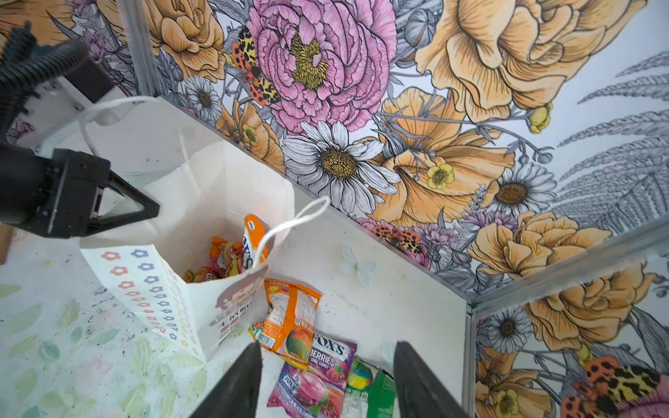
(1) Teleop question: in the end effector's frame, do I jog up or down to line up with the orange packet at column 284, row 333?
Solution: In the gripper's frame, pointing straight at the orange packet at column 284, row 333 requires the gripper to move down.
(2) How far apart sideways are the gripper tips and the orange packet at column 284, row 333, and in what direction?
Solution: I need to move sideways to line up with the orange packet at column 284, row 333, and the move is 7.6 cm left.
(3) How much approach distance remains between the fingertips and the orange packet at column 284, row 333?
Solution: The gripper's remaining advance to be level with the orange packet at column 284, row 333 is 23.7 cm.
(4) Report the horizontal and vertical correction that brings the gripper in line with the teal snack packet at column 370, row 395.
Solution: To aim the arm at the teal snack packet at column 370, row 395, jog it 8.0 cm right and 36.5 cm down.
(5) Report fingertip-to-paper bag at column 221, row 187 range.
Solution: The gap from the gripper tips to the paper bag is around 34.2 cm.
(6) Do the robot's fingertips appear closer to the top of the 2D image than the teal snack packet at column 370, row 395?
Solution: Yes.
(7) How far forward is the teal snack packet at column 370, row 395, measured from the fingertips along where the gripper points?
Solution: Looking down the gripper's axis, the fingertips are behind the teal snack packet at column 370, row 395 by 18.3 cm.
